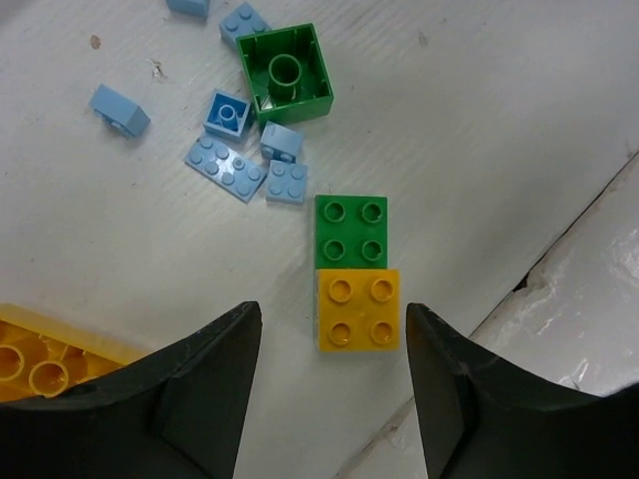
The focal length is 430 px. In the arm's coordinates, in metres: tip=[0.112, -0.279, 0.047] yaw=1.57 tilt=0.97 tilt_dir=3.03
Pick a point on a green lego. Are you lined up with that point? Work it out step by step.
Green lego: at (283, 61)
Where the gripper would land if lowered straight down: (334, 311)
Gap right in the picture ≈ -0.020 m
Gap up in the picture ≈ 0.099 m
Picture right, in the arm's axes = (cos(yaw), sin(yaw)) = (cos(1.57), sin(1.57)) = (0.001, 1.000)
Picture up, in the arm's axes = (-sin(yaw), cos(yaw)) = (-1.000, 0.001)
Move = gap right × picture right + gap up × picture up = -0.020 × (0.001, 1.000) + 0.099 × (-1.000, 0.001) = (-0.099, -0.020) m
Goal = tip + move = (0.112, -0.279) + (-0.099, -0.020) = (0.013, -0.299) m
Distance to move = √((-0.099)² + (-0.020)²) = 0.101 m
Lined up (within 0.02 m)? 0.101 ≥ 0.02, so no
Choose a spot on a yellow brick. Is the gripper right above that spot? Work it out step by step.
Yellow brick: at (357, 298)
Where the gripper would land if lowered straight down: (334, 311)
Gap right in the picture ≈ 0.008 m
Gap up in the picture ≈ 0.004 m
Picture right, in the arm's axes = (cos(yaw), sin(yaw)) = (cos(1.57), sin(1.57)) = (0.001, 1.000)
Picture up, in the arm's axes = (-sin(yaw), cos(yaw)) = (-1.000, 0.001)
Move = gap right × picture right + gap up × picture up = 0.008 × (0.001, 1.000) + 0.004 × (-1.000, 0.001) = (-0.004, 0.008) m
Goal = tip + move = (0.112, -0.279) + (-0.004, 0.008) = (0.108, -0.271) m
Distance to move = √((-0.004)² + 0.008²) = 0.009 m
Lined up (within 0.02 m)? 0.009 < 0.02, so yes
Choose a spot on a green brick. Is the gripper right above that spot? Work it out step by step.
Green brick: at (351, 223)
Where the gripper would land if lowered straight down: (334, 311)
Gap right in the picture ≈ 0.009 m
Gap up in the picture ≈ 0.036 m
Picture right, in the arm's axes = (cos(yaw), sin(yaw)) = (cos(1.57), sin(1.57)) = (0.001, 1.000)
Picture up, in the arm's axes = (-sin(yaw), cos(yaw)) = (-1.000, 0.001)
Move = gap right × picture right + gap up × picture up = 0.009 × (0.001, 1.000) + 0.036 × (-1.000, 0.001) = (-0.036, 0.009) m
Goal = tip + move = (0.112, -0.279) + (-0.036, 0.009) = (0.076, -0.270) m
Distance to move = √((-0.036)² + 0.009²) = 0.037 m
Lined up (within 0.02 m)? 0.037 ≥ 0.02, so no
